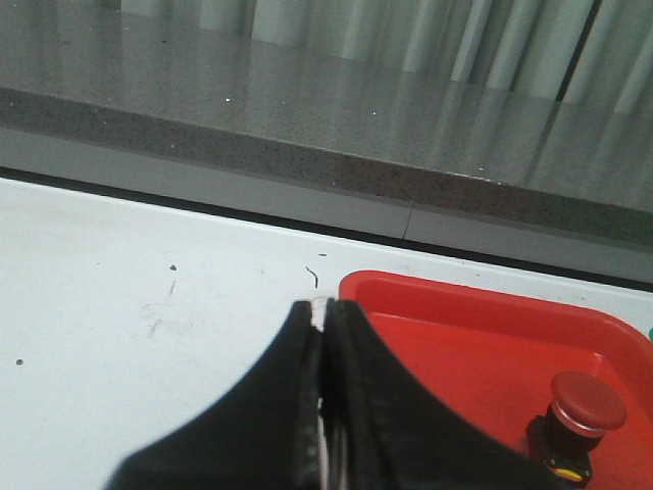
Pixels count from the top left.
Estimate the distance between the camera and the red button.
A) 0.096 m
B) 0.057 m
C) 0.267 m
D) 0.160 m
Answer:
C)
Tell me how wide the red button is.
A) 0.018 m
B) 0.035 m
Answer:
B)
